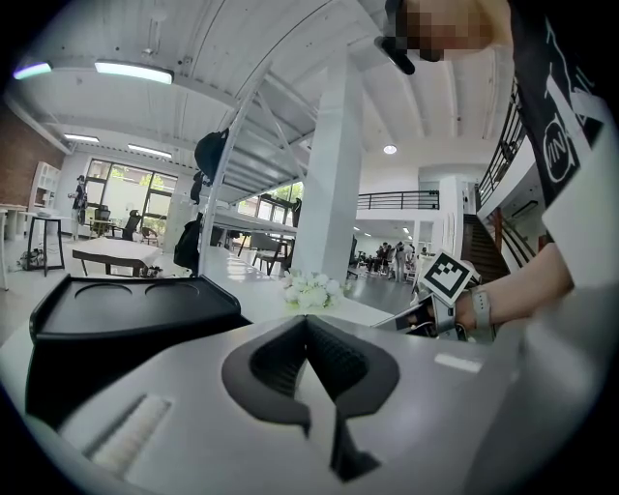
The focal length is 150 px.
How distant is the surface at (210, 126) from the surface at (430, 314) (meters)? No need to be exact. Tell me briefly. Roughly 3.7m in a straight line.
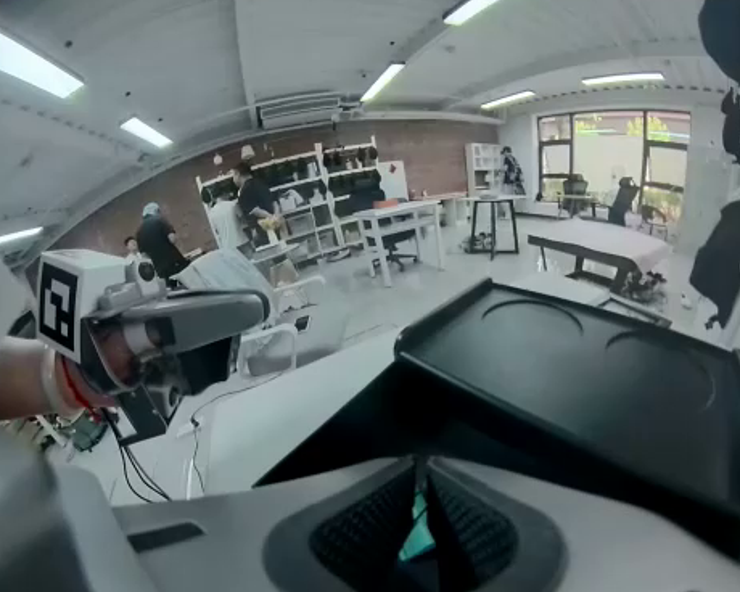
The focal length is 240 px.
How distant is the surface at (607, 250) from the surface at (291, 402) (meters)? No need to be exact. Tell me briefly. Roughly 1.2m in a straight line.
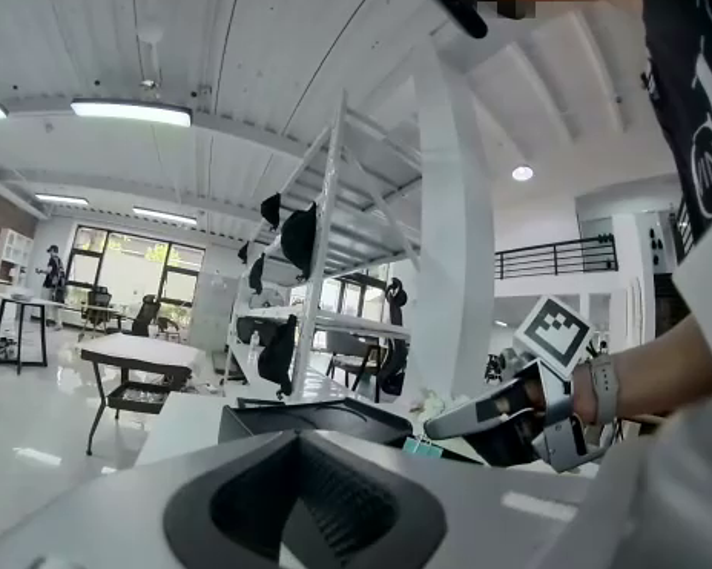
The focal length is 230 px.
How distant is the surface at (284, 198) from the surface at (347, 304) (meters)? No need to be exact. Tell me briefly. Roughly 4.1m in a straight line.
